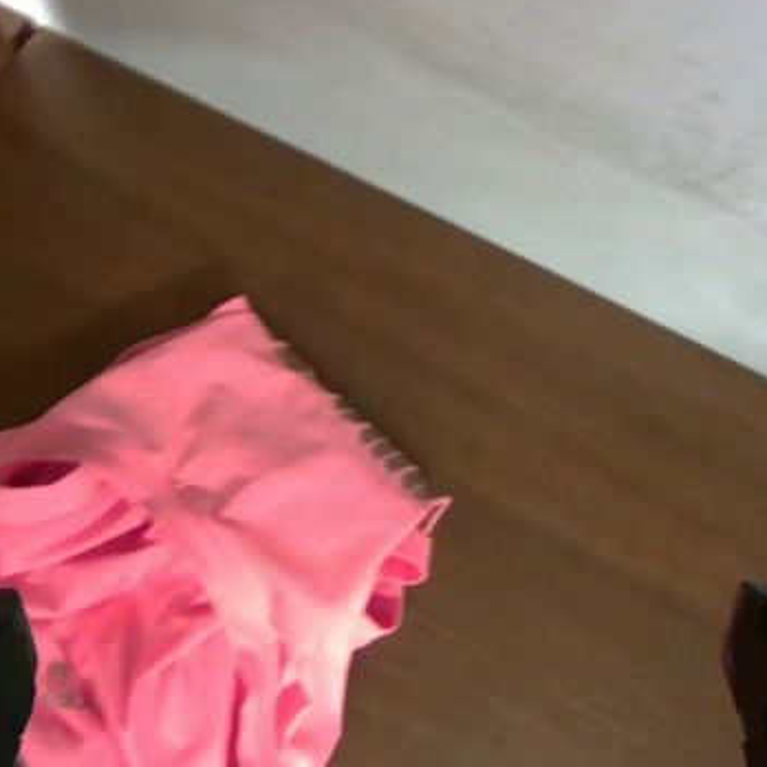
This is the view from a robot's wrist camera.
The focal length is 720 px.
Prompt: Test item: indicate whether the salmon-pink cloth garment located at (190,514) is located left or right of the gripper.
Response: left

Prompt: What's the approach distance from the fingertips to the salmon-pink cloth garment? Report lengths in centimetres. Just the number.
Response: 19.3

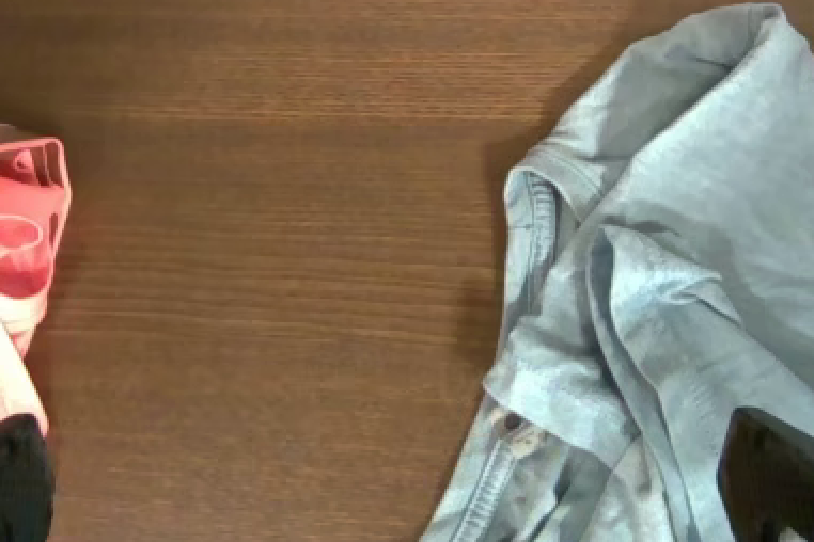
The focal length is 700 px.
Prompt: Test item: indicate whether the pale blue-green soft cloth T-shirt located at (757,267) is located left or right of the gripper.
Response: right

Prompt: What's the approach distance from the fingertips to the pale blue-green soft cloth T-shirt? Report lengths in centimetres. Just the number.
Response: 17.3

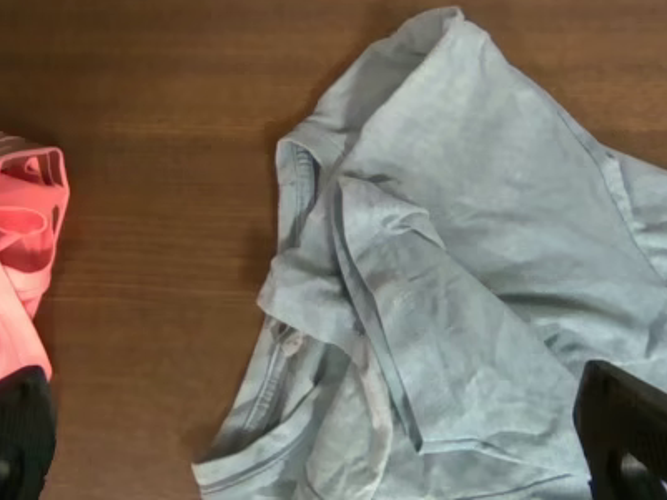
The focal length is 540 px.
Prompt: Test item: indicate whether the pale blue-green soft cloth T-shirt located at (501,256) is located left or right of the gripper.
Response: right

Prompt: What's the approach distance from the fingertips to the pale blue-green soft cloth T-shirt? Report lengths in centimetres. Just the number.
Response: 17.7

